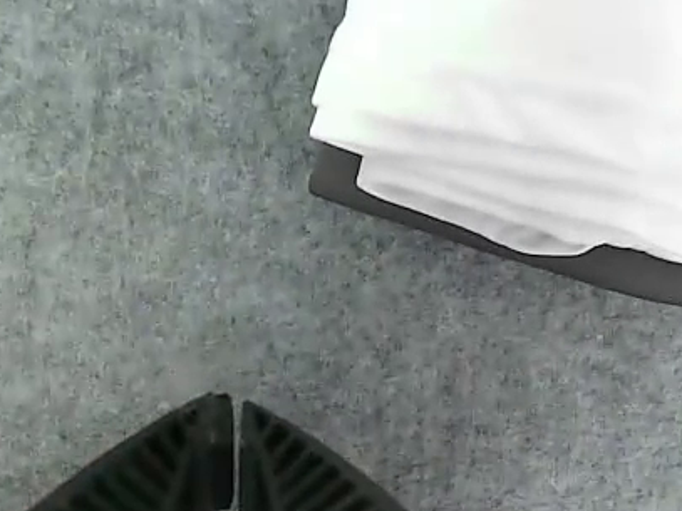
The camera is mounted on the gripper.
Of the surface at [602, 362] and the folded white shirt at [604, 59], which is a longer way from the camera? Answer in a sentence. Of the surface at [602, 362] and the folded white shirt at [604, 59], the one sitting further away is the surface at [602, 362].
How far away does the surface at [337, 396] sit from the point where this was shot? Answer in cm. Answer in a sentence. From where the picture was taken, the surface at [337, 396] is about 23.7 cm away.
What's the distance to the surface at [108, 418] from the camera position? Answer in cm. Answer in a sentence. The camera sees the surface at [108, 418] at a depth of 22.9 cm.
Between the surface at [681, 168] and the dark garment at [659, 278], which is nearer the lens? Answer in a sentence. In this photo, of the dark garment at [659, 278] and the surface at [681, 168], the one closer to the camera is the surface at [681, 168].
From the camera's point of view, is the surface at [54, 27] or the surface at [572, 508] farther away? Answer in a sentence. As for the surface at [572, 508] and the surface at [54, 27], the farther away is the surface at [572, 508].
